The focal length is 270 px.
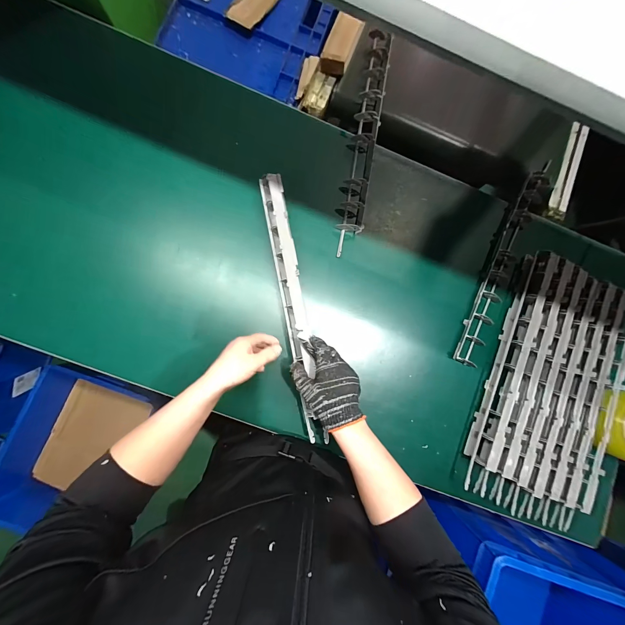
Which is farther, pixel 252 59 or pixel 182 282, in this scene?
pixel 252 59

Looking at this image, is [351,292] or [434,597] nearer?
[434,597]

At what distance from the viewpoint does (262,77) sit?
0.60 meters

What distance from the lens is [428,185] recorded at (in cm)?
55.4

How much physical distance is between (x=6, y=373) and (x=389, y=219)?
4.731 feet

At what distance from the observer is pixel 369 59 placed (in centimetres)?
55.6

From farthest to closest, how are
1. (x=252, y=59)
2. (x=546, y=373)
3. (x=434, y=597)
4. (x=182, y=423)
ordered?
(x=252, y=59), (x=546, y=373), (x=182, y=423), (x=434, y=597)

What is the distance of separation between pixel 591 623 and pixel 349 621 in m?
1.06

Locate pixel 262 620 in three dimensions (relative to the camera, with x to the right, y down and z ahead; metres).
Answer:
(-0.032, 0.195, 0.171)

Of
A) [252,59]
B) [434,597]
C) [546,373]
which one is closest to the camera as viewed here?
[434,597]

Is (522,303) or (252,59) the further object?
(252,59)

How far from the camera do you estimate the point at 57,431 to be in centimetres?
107.2

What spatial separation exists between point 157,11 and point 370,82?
1.735 feet

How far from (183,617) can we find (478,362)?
0.55 metres

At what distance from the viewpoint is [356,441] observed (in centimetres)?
37.4

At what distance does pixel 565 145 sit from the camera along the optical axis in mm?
575

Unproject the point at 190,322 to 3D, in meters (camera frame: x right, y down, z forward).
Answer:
(-0.219, 0.018, 0.486)

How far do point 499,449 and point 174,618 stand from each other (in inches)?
20.23

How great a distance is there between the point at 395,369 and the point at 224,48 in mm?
793

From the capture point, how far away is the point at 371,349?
0.53 m

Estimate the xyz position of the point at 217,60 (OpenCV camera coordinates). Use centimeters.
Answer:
(-21.0, -55.8, 59.8)

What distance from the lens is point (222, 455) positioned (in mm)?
468

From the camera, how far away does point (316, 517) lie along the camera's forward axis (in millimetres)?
249
